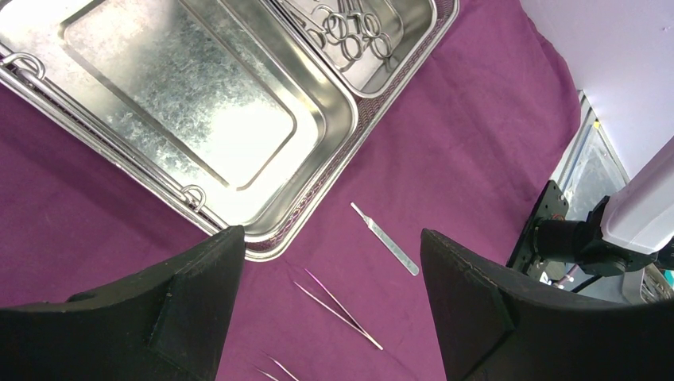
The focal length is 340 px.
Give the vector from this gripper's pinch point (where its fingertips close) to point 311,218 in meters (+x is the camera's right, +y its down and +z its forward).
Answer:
(-0.023, 0.007, 0.185)

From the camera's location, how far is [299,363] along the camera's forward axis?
0.322 metres

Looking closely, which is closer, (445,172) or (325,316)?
(325,316)

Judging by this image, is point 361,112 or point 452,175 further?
point 452,175

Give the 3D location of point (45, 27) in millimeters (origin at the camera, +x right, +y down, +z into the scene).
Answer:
(-200, -114, 234)

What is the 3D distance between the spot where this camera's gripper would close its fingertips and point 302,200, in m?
0.127

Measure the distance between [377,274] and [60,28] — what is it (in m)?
0.341

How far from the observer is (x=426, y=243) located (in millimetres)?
138

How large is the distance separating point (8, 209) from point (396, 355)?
367 mm

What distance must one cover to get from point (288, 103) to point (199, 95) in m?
0.079

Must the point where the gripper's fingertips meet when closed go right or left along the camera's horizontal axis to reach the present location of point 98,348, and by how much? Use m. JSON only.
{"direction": "left", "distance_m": 0.039}

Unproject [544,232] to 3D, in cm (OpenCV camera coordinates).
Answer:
(30.6, 5.9, 50.2)

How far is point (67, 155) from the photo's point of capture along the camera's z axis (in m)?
0.241

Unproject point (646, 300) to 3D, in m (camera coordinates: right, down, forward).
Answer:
(0.595, 0.207, 0.653)

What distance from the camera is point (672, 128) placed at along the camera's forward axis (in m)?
0.602

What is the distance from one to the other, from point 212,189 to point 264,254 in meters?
0.083

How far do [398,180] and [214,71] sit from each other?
0.222m

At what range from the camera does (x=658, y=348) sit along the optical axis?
0.143 feet

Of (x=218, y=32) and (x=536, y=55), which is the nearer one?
(x=218, y=32)

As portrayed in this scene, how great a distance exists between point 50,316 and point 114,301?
0.019 m

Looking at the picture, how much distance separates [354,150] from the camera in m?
0.292

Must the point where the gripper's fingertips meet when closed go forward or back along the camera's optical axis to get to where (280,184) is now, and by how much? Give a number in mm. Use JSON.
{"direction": "forward", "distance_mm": 170}

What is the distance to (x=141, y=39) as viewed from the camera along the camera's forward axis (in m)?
0.263

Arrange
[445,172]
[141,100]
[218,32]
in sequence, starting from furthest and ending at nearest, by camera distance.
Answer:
[445,172]
[218,32]
[141,100]

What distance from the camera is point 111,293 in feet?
0.247

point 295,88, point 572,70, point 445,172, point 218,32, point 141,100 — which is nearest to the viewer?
point 141,100

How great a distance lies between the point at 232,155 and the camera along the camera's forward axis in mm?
297
